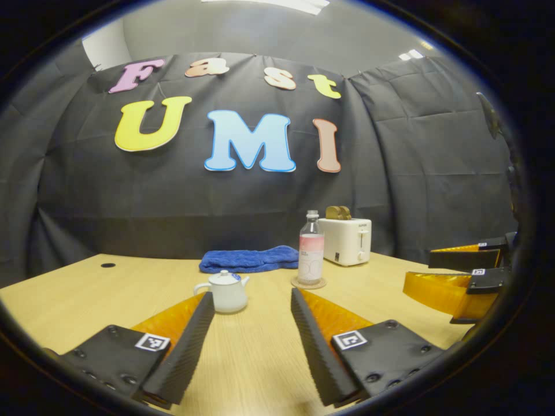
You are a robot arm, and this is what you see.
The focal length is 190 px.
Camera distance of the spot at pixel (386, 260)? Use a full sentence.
In camera coordinates, the spot at pixel (386, 260) has a depth of 61.2 centimeters.

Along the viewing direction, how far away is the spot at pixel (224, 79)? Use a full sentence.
From the lens, the spot at pixel (224, 79) is about 72.1 centimeters away.

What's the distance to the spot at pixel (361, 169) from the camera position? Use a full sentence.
The range from the camera to the spot at pixel (361, 169) is 89.2 centimeters.

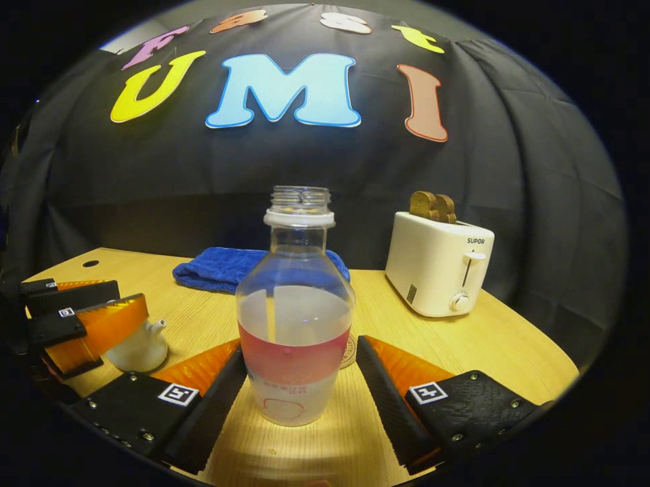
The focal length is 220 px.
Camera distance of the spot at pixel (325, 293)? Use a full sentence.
In camera coordinates, the spot at pixel (325, 293) has a depth of 8.7 centimeters.

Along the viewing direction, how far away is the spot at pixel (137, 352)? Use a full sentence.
From the lens, the spot at pixel (137, 352) is about 11.2 centimeters away.

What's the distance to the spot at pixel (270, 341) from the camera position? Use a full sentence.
The range from the camera to the spot at pixel (270, 341) is 8.0 centimeters.

